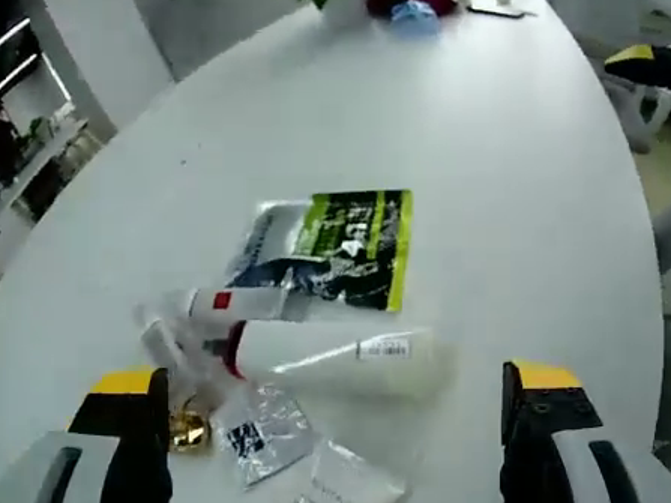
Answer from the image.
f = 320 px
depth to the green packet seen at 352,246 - 26 centimeters
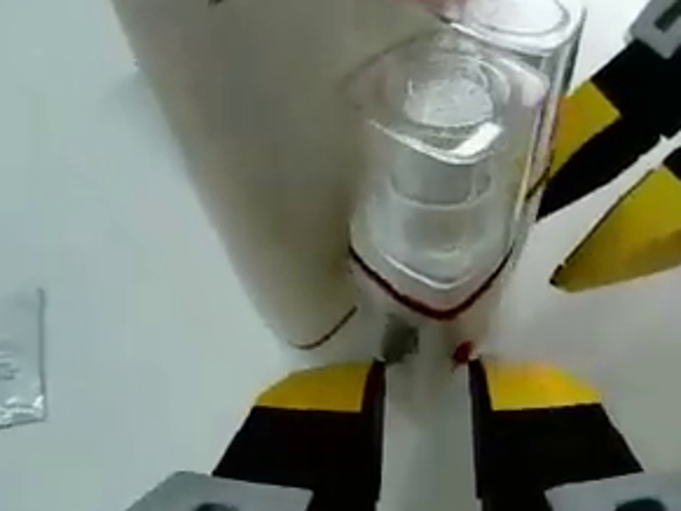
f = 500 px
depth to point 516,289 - 18 centimeters
